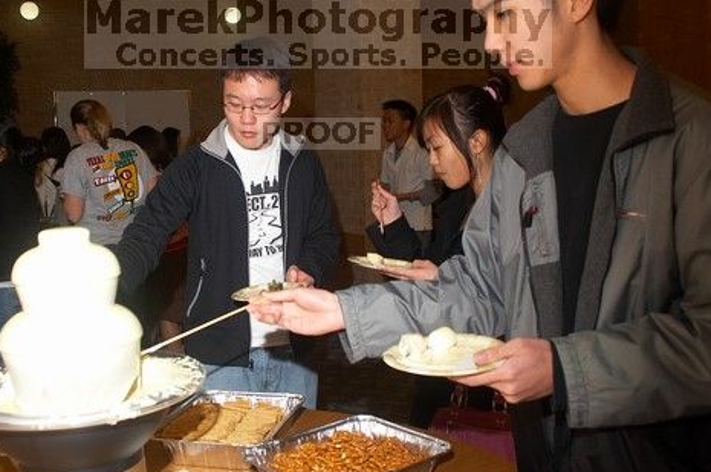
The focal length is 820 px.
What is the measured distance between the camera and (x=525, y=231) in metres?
1.89

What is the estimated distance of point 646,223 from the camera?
1.62 metres

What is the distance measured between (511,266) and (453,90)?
1478mm

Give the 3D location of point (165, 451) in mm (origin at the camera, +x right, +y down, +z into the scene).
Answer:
(-486, 552, 2090)

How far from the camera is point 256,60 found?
2.79m

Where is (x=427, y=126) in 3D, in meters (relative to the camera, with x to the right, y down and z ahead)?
(0.28, -0.44, 3.27)

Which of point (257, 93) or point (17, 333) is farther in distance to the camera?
point (257, 93)

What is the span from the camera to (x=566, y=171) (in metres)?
1.88

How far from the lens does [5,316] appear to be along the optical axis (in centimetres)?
343

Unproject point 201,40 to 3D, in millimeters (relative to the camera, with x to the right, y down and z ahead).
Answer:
(-2651, -3361, 13978)

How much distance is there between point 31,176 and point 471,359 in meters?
3.81

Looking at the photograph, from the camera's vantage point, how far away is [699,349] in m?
1.51

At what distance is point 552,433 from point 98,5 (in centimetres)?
1333

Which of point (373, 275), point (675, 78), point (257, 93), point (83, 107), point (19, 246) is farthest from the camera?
point (373, 275)

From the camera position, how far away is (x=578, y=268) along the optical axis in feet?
5.91

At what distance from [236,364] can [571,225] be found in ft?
4.69

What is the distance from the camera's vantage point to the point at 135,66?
1368cm

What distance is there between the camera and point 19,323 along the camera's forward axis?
1259 mm

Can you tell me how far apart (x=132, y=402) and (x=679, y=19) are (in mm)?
9086

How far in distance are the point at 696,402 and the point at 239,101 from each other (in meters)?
1.80

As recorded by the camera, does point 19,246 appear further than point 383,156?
No

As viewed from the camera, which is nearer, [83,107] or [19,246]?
[19,246]

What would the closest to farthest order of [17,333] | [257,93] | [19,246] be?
[17,333], [257,93], [19,246]
